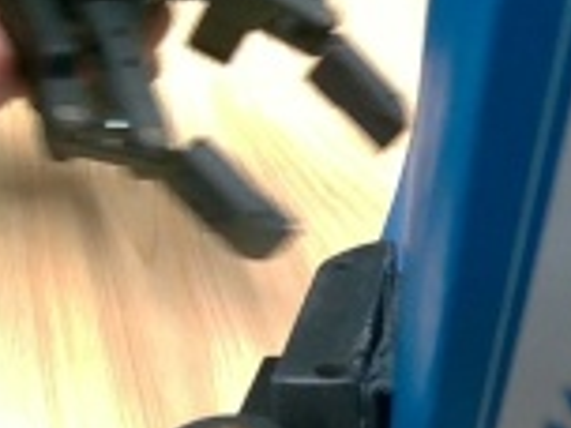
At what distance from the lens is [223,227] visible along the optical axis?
0.770 feet

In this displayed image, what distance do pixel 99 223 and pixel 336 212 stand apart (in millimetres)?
94

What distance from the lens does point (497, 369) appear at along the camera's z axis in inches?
2.00

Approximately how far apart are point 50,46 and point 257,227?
7.6 centimetres

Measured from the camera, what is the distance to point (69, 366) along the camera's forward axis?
28.7cm

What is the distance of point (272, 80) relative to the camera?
445 mm

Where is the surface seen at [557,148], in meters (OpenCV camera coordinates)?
(0.014, -0.004, 0.042)

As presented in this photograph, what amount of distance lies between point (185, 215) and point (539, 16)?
1.040 ft

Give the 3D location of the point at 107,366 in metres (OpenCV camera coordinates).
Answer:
(-0.057, 0.051, 0.287)

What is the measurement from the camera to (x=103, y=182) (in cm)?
37.0

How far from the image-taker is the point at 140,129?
231 millimetres

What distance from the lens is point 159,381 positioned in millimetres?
281

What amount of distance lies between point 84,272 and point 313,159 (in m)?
0.115

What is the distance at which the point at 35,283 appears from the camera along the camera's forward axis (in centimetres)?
32.0

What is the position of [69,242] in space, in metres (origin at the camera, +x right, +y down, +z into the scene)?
(-0.080, 0.011, 0.338)

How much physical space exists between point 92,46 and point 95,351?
10.4 centimetres

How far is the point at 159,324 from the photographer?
301 millimetres
